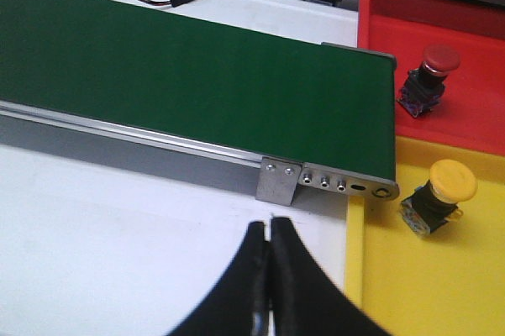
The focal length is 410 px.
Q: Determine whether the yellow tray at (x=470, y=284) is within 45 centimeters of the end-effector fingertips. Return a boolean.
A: True
